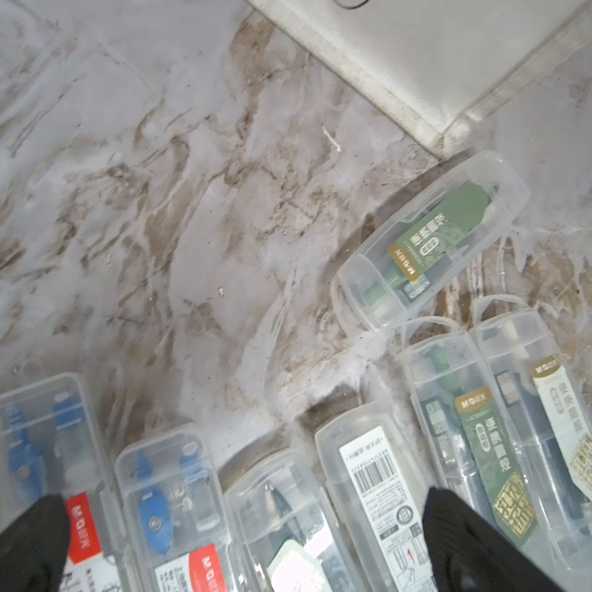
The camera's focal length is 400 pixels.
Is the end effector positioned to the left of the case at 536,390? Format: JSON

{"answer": true}

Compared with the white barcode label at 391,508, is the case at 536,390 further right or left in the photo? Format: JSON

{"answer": "right"}

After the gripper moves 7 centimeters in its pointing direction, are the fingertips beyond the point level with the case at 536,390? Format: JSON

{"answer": false}

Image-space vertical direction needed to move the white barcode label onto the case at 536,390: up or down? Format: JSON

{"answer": "up"}

